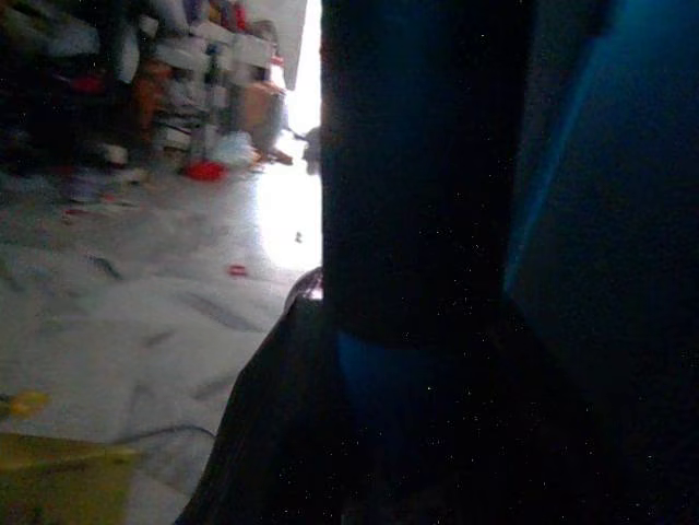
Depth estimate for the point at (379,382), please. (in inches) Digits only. 2.4
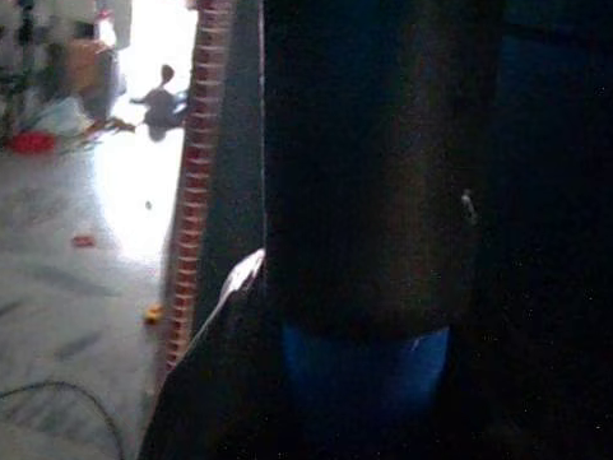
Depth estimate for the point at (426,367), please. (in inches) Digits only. 2.5
